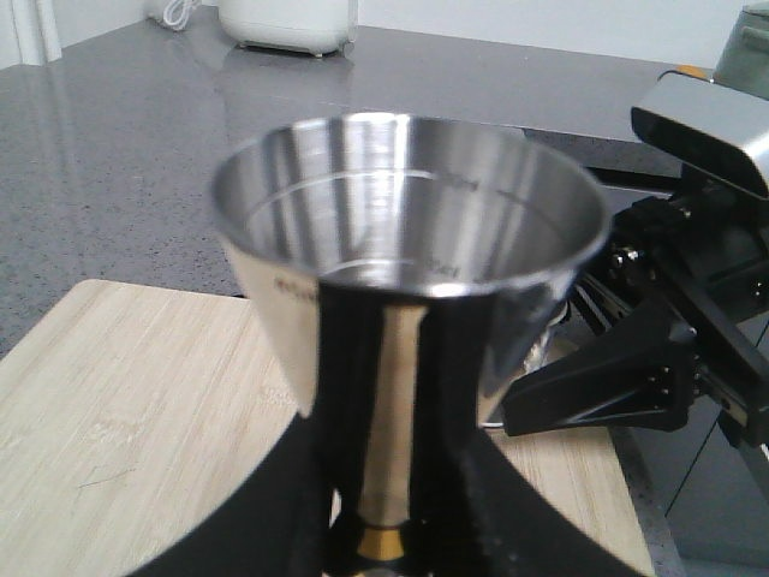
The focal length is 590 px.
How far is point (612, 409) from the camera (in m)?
0.238
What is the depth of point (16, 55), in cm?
71.7
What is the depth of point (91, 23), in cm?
87.5
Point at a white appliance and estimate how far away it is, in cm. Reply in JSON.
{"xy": [316, 27], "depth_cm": 89.8}
